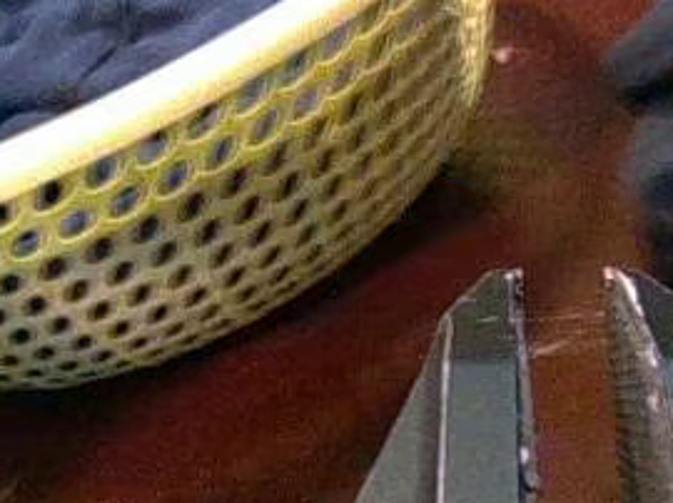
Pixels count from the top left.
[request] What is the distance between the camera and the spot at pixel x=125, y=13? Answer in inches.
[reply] 12.1 in
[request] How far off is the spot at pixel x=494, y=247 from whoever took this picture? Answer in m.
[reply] 0.251 m
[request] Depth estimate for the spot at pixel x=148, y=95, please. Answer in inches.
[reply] 7.4 in
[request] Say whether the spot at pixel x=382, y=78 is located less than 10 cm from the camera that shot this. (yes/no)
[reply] no
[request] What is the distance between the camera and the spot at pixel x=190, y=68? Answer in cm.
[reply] 18.9 cm
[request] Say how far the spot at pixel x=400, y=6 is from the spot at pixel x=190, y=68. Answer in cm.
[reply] 5.3 cm
